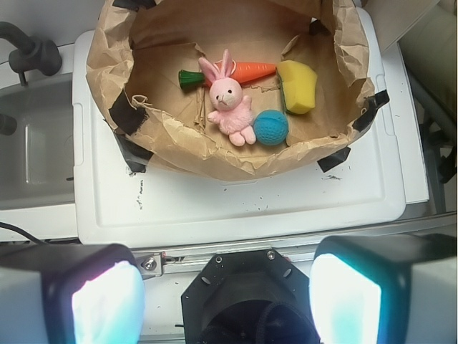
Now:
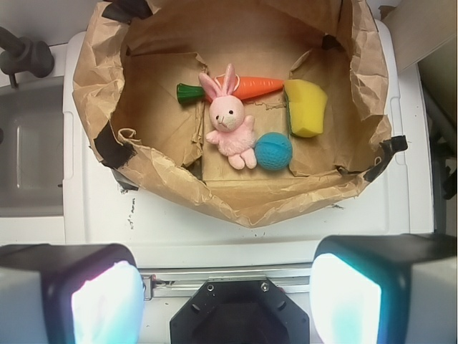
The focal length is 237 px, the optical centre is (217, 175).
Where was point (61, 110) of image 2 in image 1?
[70, 103]
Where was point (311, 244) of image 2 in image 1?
[313, 215]
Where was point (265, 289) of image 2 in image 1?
[271, 257]
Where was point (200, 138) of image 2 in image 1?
[202, 120]
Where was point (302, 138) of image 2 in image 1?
[296, 115]
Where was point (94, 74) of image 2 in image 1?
[106, 56]
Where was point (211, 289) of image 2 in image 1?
[219, 260]
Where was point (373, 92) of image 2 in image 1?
[356, 60]
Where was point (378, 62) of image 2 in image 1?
[358, 33]
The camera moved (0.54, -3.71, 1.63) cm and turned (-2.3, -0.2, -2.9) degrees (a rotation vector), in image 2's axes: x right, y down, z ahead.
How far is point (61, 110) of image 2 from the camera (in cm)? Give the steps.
Match in image 1: (70, 103)
Lens distortion: too large to triangulate
Depth ≈ 29.4 cm
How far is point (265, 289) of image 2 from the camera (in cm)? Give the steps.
Match in image 1: (271, 257)
Lens distortion: small
Corrected for the turn = (271, 257) rotated by (2.3, 0.2, 2.9) degrees = (267, 249)
Shift in y = 249 - 289 = -40 px
Pixels from centre = 249 - 175 = 74 px
Depth = (focal length * move down - pixels from centre * move ahead) / shift = (237 * (-3.71) - 74 * 1.63) / (-40) = (-879.27 - 120.62) / (-40) = -999.89 / (-40) = 25.0 cm
